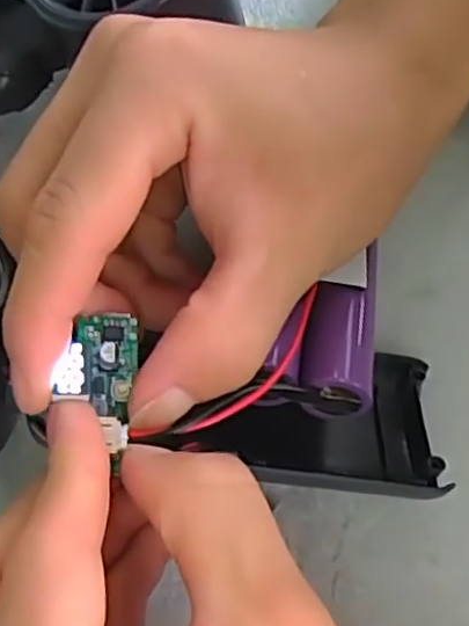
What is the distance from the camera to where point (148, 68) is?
14.6cm

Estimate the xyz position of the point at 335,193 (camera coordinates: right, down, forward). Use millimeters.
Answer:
(22, -27, 166)

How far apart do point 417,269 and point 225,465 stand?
11.7 centimetres

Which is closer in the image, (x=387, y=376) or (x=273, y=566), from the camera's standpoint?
(x=273, y=566)

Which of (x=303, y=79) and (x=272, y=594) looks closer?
(x=272, y=594)

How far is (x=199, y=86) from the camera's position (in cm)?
14.7

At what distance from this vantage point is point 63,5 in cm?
19.2

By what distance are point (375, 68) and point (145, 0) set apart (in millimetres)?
61

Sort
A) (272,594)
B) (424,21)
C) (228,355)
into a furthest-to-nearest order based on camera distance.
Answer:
1. (424,21)
2. (228,355)
3. (272,594)

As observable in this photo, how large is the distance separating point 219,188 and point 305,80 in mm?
29

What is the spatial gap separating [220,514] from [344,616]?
8.0 centimetres

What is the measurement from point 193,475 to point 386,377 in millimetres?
92

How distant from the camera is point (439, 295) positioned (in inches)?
8.90

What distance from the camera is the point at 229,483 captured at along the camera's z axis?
0.436 ft

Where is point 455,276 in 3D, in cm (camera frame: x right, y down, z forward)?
(6.6, -1.1, 22.8)

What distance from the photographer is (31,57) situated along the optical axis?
21.4cm

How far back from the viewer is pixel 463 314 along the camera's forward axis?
0.222 m

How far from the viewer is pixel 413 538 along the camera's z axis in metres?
0.198

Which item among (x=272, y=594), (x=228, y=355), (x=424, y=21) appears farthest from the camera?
(x=424, y=21)

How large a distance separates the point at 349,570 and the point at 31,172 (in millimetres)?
131

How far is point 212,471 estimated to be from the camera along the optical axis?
5.27 inches

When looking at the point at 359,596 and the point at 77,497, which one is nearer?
the point at 77,497

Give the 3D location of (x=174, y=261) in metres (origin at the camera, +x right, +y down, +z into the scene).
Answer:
(-0.018, -0.014, 0.206)
